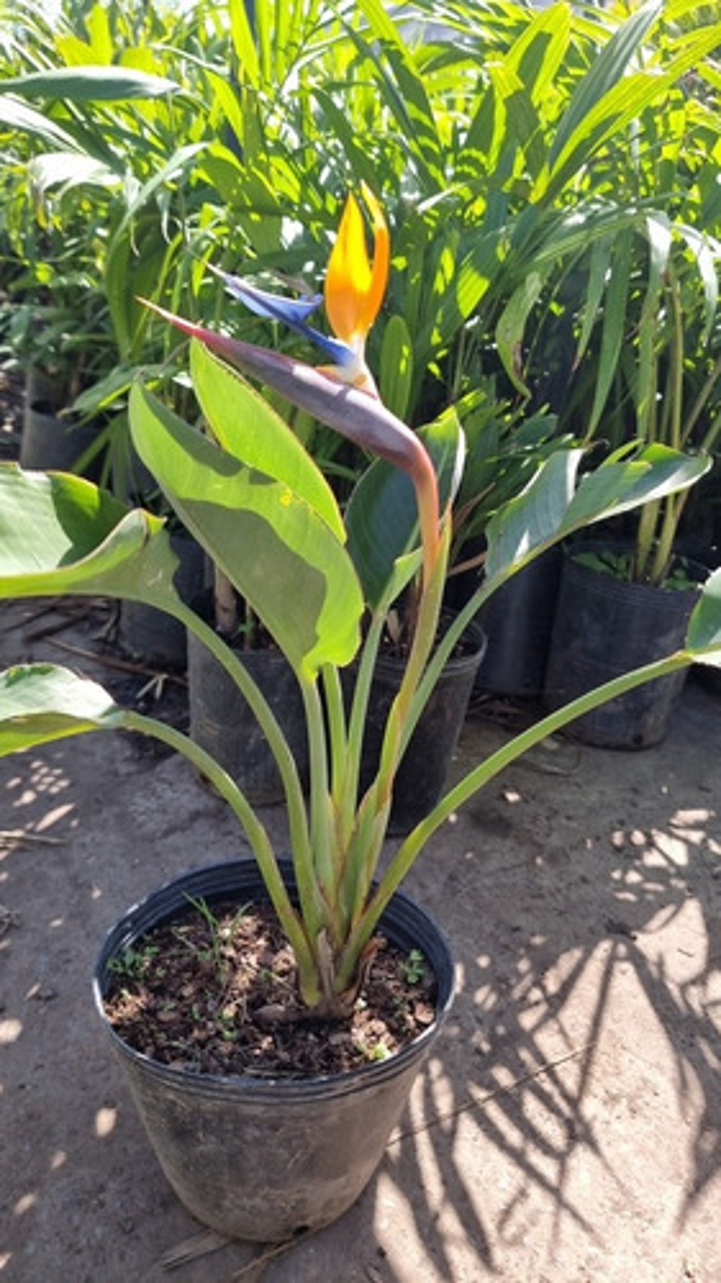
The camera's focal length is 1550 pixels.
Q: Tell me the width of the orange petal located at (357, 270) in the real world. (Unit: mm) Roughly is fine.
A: 28 mm
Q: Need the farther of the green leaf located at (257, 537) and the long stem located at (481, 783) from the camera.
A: the long stem
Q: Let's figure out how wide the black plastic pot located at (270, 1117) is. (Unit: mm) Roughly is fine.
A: 241 mm
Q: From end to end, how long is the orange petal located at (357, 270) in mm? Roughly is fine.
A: 76 mm
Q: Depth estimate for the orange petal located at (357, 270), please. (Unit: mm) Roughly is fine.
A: 766 mm
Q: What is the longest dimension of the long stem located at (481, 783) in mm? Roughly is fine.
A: 306 mm
